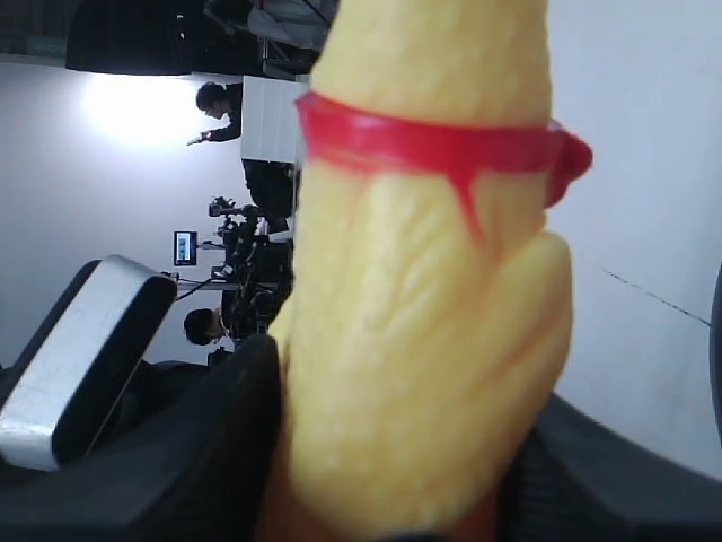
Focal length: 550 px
Operator: Compute the distance from the fingertips to the chicken.
(A) 5.2 cm
(B) 2.6 cm
Robot: A
